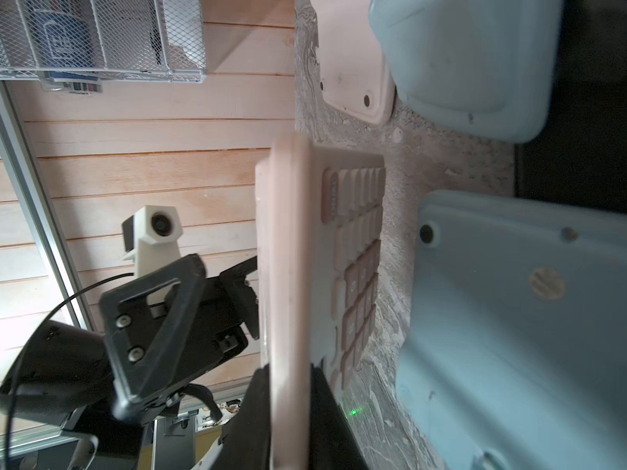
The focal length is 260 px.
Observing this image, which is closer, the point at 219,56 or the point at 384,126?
the point at 384,126

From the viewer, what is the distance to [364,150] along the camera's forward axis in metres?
0.226

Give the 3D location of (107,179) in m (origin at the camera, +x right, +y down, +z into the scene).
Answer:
(-0.363, -0.091, 0.429)

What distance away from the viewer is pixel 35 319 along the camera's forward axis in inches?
18.63

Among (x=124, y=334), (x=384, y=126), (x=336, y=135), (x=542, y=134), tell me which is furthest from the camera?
(x=336, y=135)

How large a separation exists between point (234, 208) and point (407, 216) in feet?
1.337

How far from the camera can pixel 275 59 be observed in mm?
439

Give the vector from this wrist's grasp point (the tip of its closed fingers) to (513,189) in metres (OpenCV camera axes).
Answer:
(0.093, -0.068, 0.024)

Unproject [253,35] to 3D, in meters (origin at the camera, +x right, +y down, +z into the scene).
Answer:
(-0.099, -0.304, 0.417)

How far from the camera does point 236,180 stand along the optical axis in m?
0.504

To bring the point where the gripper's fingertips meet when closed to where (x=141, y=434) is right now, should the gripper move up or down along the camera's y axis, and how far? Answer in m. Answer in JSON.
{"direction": "down", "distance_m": 0.116}

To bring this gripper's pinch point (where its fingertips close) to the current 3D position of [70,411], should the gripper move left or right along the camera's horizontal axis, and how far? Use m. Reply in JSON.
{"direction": "left", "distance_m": 0.179}

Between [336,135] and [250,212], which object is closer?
[336,135]

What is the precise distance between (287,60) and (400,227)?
38.5 cm

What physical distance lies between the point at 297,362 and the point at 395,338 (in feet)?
0.566

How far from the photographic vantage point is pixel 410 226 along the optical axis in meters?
0.186

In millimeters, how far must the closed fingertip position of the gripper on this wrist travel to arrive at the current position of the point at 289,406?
29

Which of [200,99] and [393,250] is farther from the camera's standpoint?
[200,99]

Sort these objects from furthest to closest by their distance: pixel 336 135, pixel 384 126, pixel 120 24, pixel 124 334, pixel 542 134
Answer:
1. pixel 120 24
2. pixel 336 135
3. pixel 384 126
4. pixel 124 334
5. pixel 542 134

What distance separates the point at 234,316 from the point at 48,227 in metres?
0.448

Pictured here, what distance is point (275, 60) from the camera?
44.0 centimetres

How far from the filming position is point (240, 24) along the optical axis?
40.6 cm

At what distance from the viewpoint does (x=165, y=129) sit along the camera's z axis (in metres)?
0.432

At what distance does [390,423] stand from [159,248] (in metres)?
0.242

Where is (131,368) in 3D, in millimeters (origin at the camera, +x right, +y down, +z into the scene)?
(-94, 64, 128)

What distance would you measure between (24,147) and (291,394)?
1.828 feet

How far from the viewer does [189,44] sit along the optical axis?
32.6 centimetres
